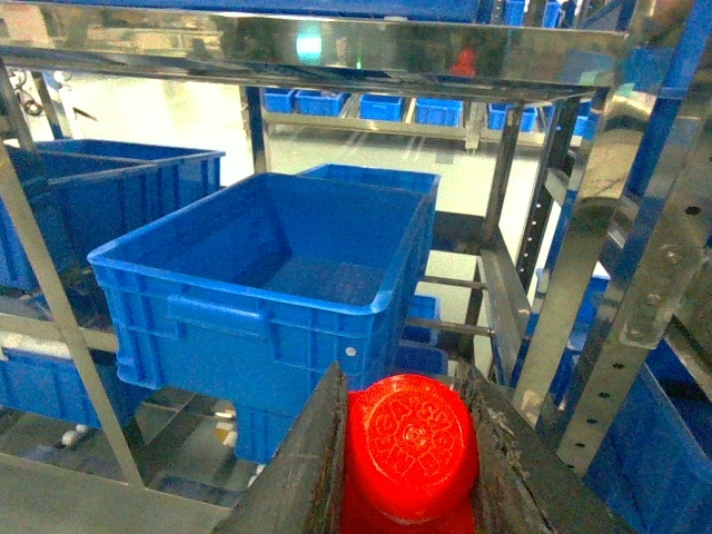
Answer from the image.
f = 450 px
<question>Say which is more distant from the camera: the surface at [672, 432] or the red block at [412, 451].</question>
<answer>The surface at [672, 432].</answer>
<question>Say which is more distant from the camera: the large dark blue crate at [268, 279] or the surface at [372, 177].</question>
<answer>The surface at [372, 177].</answer>
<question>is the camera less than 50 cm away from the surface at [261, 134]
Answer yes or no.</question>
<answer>No.</answer>
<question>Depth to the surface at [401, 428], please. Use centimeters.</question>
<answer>8.3 cm.</answer>
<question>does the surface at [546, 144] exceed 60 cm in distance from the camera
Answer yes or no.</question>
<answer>Yes.</answer>
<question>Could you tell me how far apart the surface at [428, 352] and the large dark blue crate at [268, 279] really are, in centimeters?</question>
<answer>48.0 cm.</answer>
